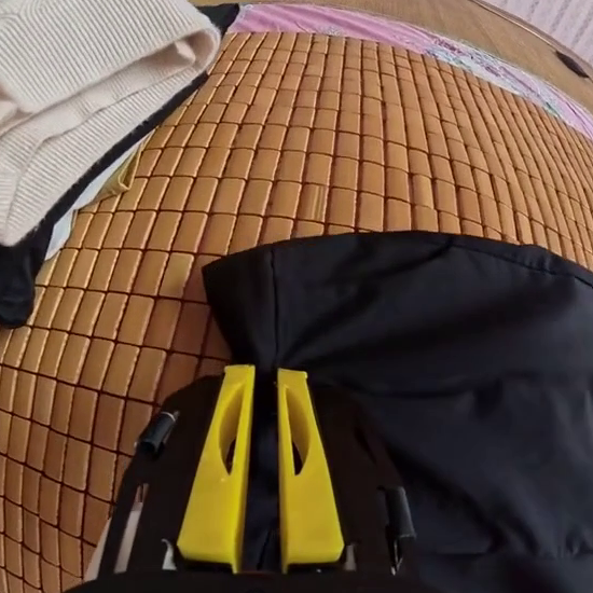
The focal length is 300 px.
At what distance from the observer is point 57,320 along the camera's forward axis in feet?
0.761

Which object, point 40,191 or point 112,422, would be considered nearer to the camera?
point 40,191

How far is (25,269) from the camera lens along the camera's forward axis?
0.586 ft

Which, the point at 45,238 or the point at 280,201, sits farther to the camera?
the point at 280,201

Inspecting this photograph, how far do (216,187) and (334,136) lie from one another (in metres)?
0.147

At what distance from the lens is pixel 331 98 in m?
0.362

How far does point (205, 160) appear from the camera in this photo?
307 millimetres

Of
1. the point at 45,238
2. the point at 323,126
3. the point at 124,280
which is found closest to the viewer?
the point at 45,238

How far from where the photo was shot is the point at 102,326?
0.760ft

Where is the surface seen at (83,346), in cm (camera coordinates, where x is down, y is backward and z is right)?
(3.6, -22.3, -18.6)

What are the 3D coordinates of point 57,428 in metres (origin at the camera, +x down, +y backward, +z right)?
(0.104, -0.194, -0.208)

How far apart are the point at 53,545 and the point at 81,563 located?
0.035m

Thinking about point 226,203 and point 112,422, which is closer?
point 112,422

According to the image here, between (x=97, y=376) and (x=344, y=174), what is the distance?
0.300 meters

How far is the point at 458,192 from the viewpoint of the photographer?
1.023 ft

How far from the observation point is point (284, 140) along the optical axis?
1.064ft

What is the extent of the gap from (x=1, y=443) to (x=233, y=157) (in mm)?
378

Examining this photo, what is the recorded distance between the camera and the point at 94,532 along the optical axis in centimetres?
16.2

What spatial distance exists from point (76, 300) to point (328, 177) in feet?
0.890

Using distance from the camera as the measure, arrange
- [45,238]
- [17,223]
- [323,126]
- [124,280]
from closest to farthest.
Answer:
1. [17,223]
2. [45,238]
3. [124,280]
4. [323,126]

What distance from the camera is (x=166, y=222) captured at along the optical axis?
27.4 cm

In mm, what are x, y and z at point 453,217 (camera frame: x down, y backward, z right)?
(-88, -296, 162)

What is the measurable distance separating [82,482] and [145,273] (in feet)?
0.627
